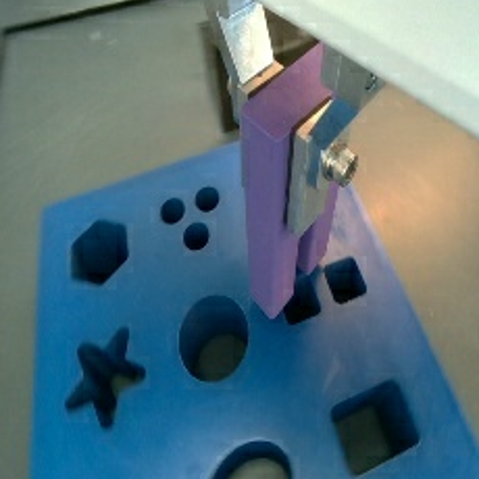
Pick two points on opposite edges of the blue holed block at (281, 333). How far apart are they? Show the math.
Real span ≈ 23.8 cm
Edges: (38, 333), (421, 333)
Span in pixels = 421 − 38 = 383 px
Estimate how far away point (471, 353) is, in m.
0.24
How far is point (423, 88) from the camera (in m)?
0.07
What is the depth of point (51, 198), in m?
0.31
